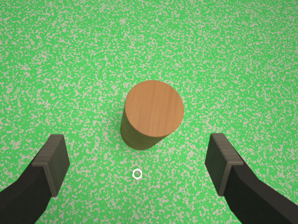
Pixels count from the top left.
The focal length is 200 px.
(1) Give me the depth of the cylinder at pixel (x=150, y=114).
(a) 7.0 cm (b) 14.8 cm
Solution: b
(2) How far into the scene is the spot at (x=174, y=100), counting from the camera?
(a) 15.5 cm (b) 8.4 cm
Solution: a
(3) Identify the one closer to the camera: the nut at pixel (x=140, y=172) or the spot at (x=246, y=96).
(a) the nut at pixel (x=140, y=172) (b) the spot at (x=246, y=96)
Solution: a
